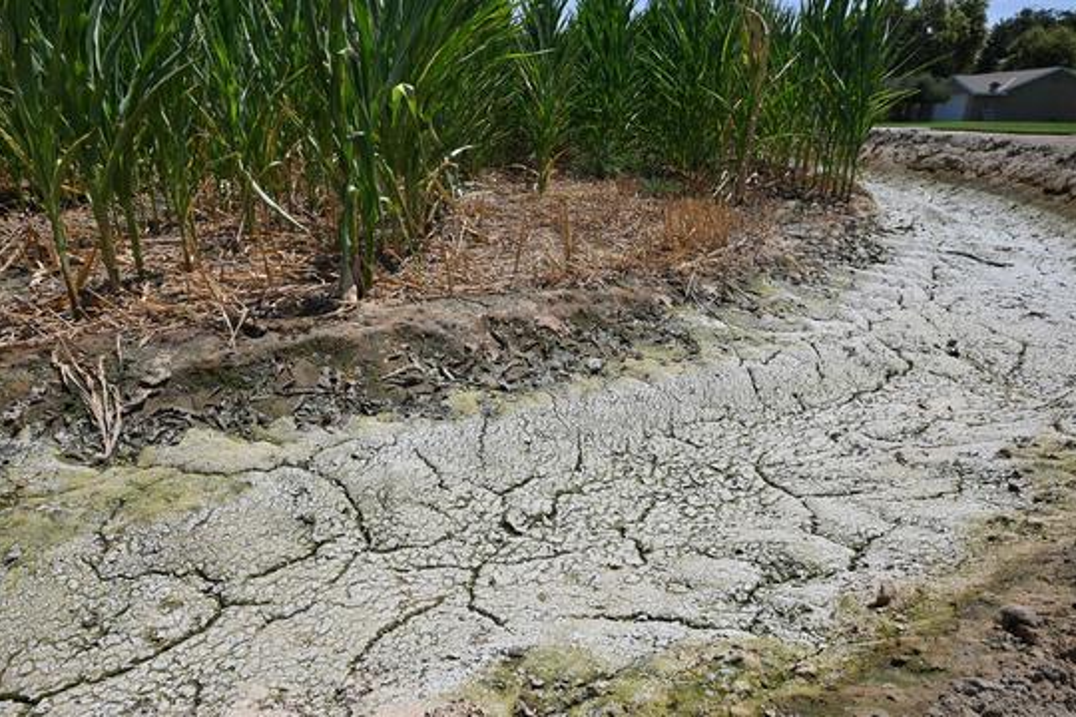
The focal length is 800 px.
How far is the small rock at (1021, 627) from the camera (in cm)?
124.9
